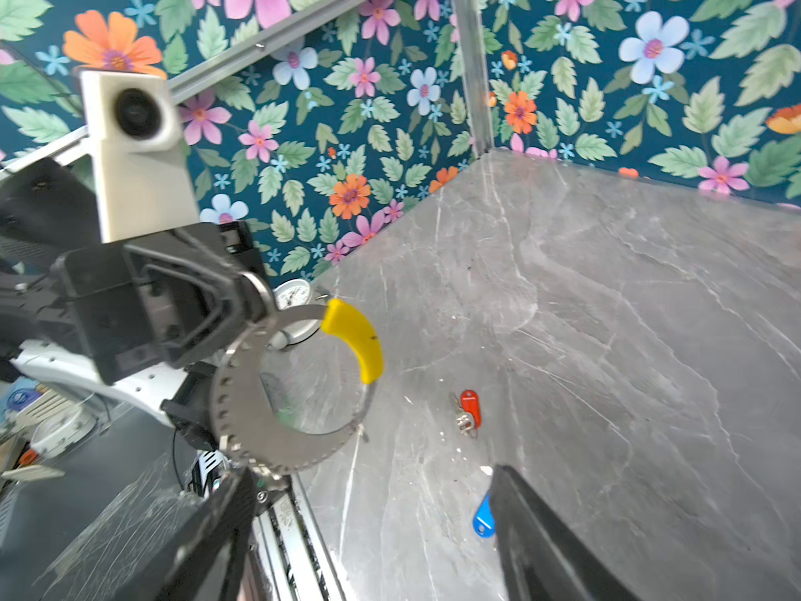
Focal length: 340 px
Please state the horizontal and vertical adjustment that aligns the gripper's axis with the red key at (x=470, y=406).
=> right by 12.8 centimeters, then down by 22.3 centimeters
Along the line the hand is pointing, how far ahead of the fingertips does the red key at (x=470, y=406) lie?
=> 25.1 centimeters
